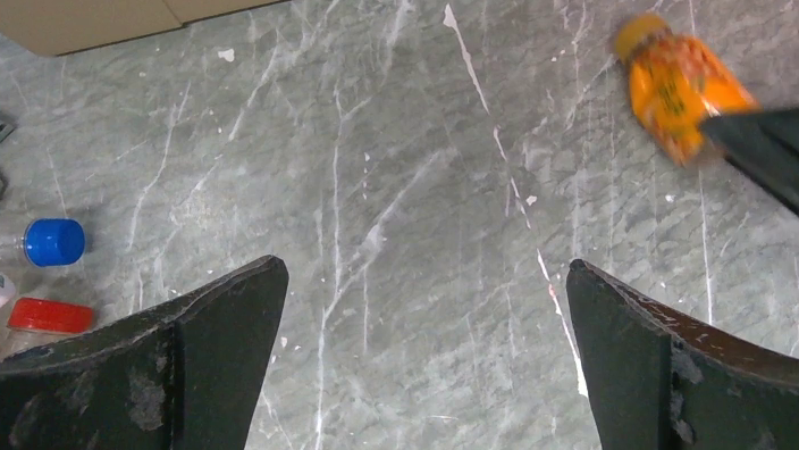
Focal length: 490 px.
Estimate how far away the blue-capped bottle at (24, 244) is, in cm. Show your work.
True size ≈ 3.3 cm
Opposite edges: (23, 263), (26, 216)
Size in pixels = √((26 − 23)² + (263 − 216)²) = 47 px
Depth = focal length × true size / size in pixels = 490 × 3.3 / 47 = 34.4 cm
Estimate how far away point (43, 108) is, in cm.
35.4
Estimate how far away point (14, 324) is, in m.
0.287
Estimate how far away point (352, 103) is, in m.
0.377
